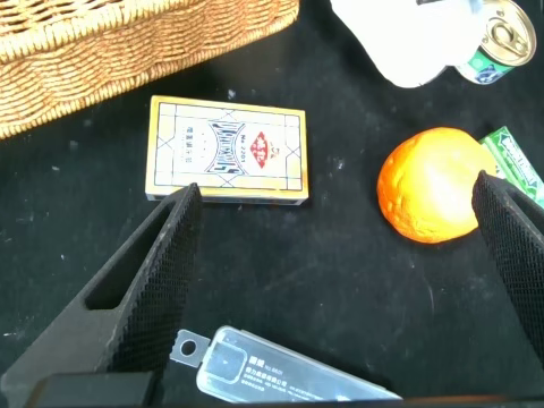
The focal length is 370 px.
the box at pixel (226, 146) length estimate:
9.5 cm
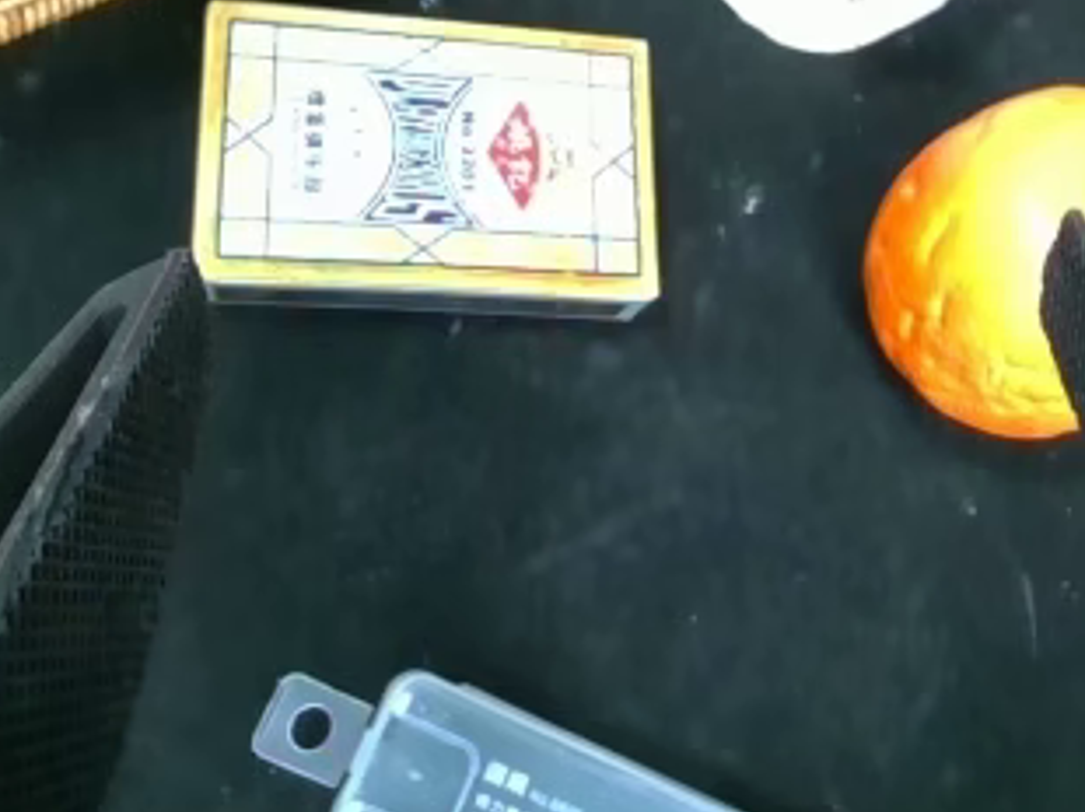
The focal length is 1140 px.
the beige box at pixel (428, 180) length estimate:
9.4 cm
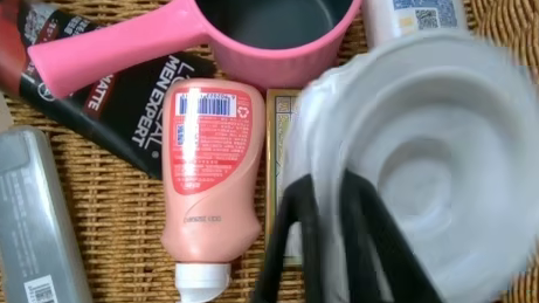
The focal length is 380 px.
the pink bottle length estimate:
11.2 cm
